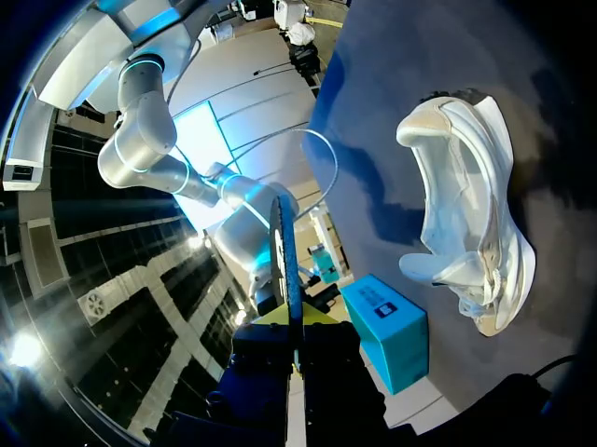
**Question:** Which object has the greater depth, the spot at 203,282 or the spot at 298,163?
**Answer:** The farther one is the spot at 203,282.

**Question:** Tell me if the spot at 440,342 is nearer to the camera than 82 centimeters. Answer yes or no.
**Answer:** Yes.

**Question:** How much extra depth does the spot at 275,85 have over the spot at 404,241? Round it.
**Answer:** 147 centimeters more distance.

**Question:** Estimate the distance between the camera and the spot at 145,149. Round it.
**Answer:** Close to 26 centimeters.

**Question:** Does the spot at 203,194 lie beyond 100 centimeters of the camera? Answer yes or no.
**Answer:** No.

